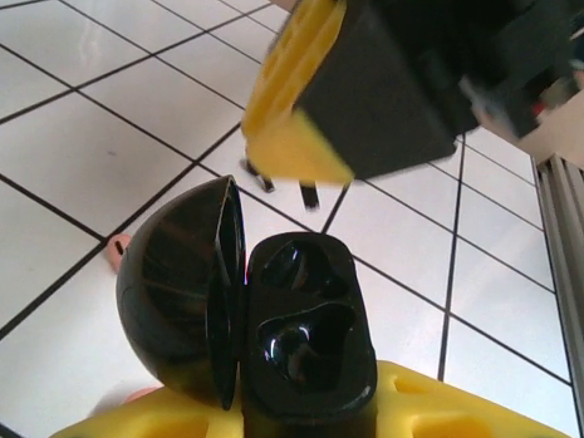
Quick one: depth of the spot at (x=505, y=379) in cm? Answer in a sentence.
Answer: Measured from the camera, the spot at (x=505, y=379) is 31.4 cm away.
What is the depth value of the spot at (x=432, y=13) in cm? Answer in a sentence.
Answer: The spot at (x=432, y=13) appears at a camera distance of 14.1 cm.
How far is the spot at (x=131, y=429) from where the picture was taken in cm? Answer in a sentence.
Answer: Looking through the camera, the spot at (x=131, y=429) is about 6.6 cm away.
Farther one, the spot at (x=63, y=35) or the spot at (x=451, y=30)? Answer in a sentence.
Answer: Comparing the spot at (x=63, y=35) with the spot at (x=451, y=30), the object at greater depth is the spot at (x=63, y=35).
